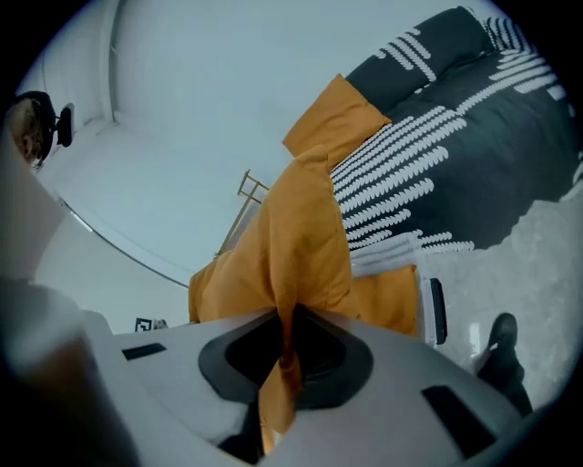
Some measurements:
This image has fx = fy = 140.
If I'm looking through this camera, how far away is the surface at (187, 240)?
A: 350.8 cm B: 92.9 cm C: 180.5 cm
B: 92.9 cm

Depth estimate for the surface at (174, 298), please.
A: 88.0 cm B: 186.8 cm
A: 88.0 cm

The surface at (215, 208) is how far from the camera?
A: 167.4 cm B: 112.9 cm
B: 112.9 cm

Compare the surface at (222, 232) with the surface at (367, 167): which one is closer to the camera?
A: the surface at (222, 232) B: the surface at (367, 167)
B: the surface at (367, 167)

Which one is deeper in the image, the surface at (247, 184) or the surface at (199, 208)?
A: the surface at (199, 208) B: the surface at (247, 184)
B: the surface at (247, 184)

